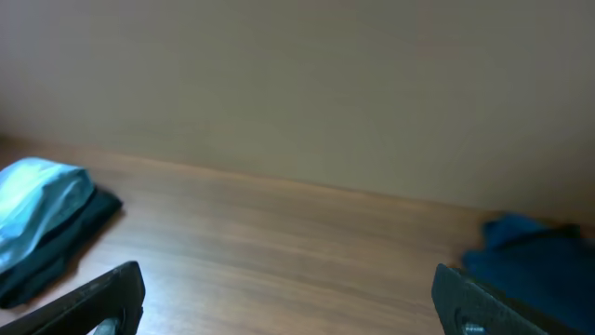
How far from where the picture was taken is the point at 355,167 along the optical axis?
2.076 feet

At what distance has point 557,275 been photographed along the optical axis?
1.639ft

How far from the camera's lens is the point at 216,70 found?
1.723 ft

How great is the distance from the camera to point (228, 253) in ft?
1.954

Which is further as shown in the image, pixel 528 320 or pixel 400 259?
pixel 400 259

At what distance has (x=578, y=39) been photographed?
0.364 m

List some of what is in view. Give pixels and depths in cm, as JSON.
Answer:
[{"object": "shorts", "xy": [37, 197], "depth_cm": 56.9}, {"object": "dark garment", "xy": [65, 244], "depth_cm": 57.7}]

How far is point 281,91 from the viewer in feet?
1.733

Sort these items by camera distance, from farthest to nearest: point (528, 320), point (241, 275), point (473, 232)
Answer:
point (473, 232)
point (241, 275)
point (528, 320)

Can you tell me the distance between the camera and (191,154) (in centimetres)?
72.4

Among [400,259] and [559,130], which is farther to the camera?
[400,259]

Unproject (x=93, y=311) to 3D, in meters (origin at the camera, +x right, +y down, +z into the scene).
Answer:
(-0.048, 0.034, 0.071)

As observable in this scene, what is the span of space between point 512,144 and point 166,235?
0.669 m

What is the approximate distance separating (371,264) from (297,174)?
0.249 metres

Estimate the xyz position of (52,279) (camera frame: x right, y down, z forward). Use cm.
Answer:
(-44.5, 20.8, 54.9)

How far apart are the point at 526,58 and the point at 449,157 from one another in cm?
20.5

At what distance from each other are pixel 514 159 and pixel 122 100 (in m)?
0.772

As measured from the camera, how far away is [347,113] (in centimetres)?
53.1
